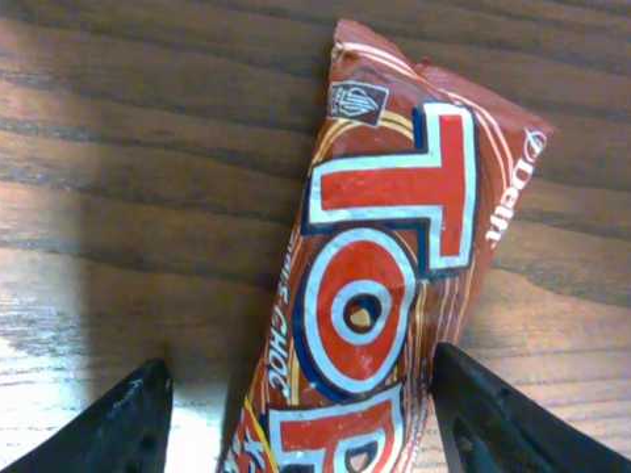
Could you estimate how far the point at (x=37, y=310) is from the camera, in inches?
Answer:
3.5 inches
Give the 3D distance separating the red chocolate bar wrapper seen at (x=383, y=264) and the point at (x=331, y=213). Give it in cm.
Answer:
1.4 centimetres
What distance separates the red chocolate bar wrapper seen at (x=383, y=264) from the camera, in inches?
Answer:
3.2 inches
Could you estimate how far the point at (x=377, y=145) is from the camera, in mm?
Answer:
83 millimetres
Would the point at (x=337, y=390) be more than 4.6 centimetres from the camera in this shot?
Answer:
Yes
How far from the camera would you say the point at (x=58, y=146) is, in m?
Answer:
0.086 metres
